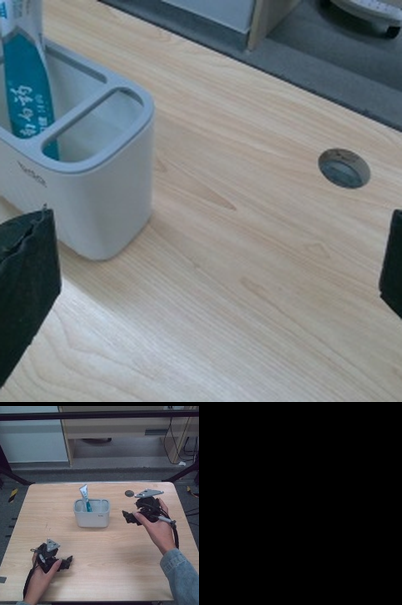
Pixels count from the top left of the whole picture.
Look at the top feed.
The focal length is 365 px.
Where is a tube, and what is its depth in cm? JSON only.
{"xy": [30, 71], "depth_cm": 22.0}
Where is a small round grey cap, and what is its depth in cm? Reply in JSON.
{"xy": [343, 165], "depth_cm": 35.0}
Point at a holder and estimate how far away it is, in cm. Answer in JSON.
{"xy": [52, 141], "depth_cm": 21.0}
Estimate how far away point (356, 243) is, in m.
0.299
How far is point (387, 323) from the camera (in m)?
0.262
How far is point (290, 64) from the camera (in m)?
1.433
